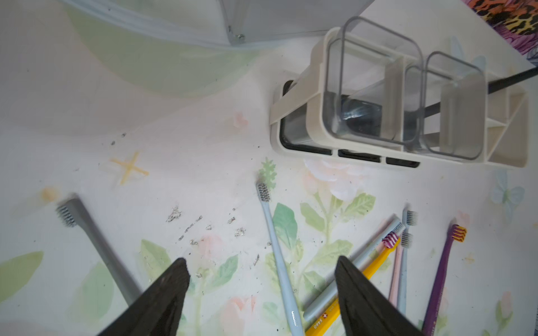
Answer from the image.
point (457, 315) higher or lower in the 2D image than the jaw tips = lower
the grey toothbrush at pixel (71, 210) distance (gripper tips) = 0.18 metres
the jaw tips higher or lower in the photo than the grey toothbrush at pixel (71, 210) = lower
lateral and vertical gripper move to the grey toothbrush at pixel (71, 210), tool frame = 0.17 metres left, then 0.02 metres down
